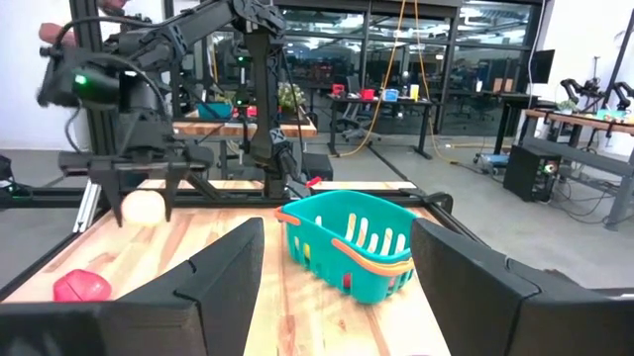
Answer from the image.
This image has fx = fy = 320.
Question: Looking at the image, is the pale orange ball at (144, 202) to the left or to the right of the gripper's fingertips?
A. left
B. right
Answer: A

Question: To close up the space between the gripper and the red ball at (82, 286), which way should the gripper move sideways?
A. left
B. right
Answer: A

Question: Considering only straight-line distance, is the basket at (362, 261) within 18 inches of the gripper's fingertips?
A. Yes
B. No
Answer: A

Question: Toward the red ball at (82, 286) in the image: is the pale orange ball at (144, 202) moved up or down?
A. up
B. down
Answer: B

